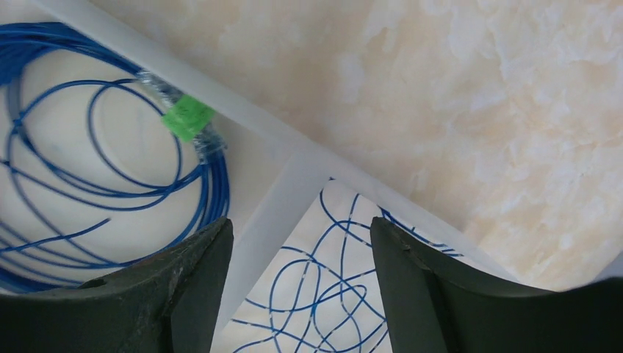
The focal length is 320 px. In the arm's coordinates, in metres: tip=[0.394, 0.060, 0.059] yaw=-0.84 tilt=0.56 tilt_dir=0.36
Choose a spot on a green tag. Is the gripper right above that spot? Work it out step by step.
Green tag: at (186, 118)
Going straight down, the gripper lands at: (289, 191)
Error right in the image ≈ -0.049 m
Error up in the image ≈ 0.046 m
Image right, in the arm's axes = (cos(yaw), sin(yaw)) = (cos(-0.84), sin(-0.84)) = (0.667, -0.745)
Image up, in the arm's axes = (-sin(yaw), cos(yaw)) = (0.745, 0.667)
Move = error right × image right + error up × image up = -0.049 × (0.667, -0.745) + 0.046 × (0.745, 0.667) = (0.002, 0.067) m
New position = tip + move = (0.394, 0.060) + (0.002, 0.067) = (0.396, 0.127) m
Length of the move = √(0.002² + 0.067²) = 0.067 m
Lined up (within 0.02 m)? 0.067 ≥ 0.02, so no
